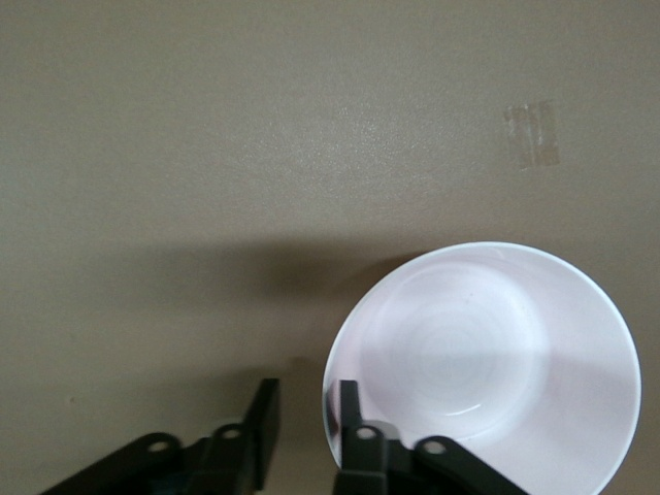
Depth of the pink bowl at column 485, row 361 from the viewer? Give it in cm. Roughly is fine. 19 cm.
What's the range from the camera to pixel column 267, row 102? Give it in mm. 179 mm.
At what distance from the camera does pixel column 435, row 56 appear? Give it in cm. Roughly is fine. 18 cm.
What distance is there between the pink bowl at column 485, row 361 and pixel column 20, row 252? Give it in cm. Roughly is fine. 23 cm.
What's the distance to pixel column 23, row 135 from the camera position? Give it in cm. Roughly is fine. 18 cm.
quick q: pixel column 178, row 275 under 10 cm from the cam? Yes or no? No.
